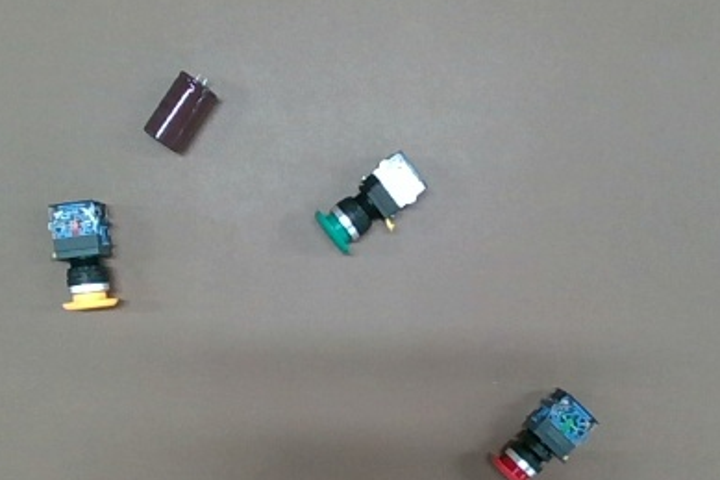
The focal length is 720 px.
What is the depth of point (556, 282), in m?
0.545
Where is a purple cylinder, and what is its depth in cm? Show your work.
Position in the image: (189, 99)
Edges: (161, 143), (204, 78)
Span in pixels = √((204 − 161)² + (143 − 78)²) = 78 px
Physical span ≈ 5.5 cm
Depth = focal length × physical span / span in pixels = 720 × 5.5 / 78 = 50.8 cm
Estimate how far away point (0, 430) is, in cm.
56.3
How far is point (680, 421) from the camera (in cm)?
56.0
